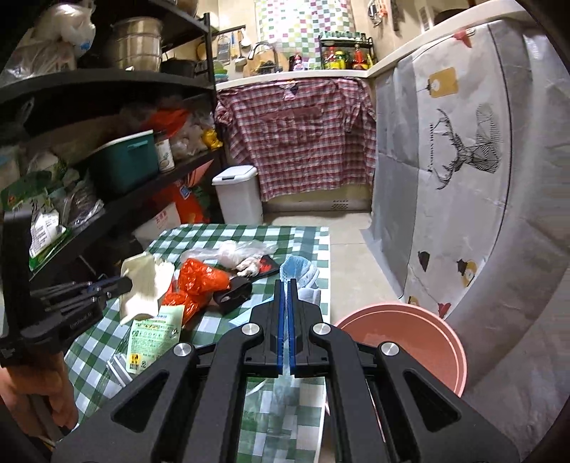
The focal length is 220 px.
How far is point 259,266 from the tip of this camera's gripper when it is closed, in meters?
0.286

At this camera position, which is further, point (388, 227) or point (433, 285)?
point (388, 227)

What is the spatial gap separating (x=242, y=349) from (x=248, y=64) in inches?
71.66

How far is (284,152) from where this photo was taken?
1.103m

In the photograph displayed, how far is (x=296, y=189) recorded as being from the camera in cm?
118.9

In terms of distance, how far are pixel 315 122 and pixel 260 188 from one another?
1.521ft

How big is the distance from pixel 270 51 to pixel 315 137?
32.68 inches

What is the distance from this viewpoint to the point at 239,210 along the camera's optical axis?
1062 mm

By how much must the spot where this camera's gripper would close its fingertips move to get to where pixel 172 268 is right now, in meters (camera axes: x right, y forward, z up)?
(-0.138, 0.113, -0.006)

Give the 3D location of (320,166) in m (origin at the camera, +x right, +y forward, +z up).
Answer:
(0.188, 1.114, 0.354)

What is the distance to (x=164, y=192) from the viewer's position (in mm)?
765

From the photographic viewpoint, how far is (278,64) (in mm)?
1213

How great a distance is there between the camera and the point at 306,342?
0.249 feet

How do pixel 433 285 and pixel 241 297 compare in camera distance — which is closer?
pixel 241 297

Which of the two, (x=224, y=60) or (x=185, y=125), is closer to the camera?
(x=185, y=125)

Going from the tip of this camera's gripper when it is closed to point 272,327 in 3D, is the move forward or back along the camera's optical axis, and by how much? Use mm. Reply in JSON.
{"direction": "back", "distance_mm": 45}

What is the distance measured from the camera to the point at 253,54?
1.090 meters

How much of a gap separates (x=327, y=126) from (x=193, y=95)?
76.7 cm

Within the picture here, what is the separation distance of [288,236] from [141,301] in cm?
38.4

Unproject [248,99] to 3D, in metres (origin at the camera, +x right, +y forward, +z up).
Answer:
(-0.191, 0.978, 0.700)

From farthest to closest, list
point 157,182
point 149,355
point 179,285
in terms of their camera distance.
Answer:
point 157,182 → point 179,285 → point 149,355

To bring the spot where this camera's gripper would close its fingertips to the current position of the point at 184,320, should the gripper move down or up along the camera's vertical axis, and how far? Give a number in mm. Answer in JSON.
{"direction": "down", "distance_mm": 93}

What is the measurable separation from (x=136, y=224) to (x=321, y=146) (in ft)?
3.040

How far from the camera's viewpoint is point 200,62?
0.858 m

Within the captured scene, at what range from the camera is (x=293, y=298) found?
0.105 meters

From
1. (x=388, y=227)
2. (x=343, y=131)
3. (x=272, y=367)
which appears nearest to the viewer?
(x=272, y=367)

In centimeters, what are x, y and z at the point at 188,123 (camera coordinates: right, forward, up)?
(-49.5, 94.4, 56.7)
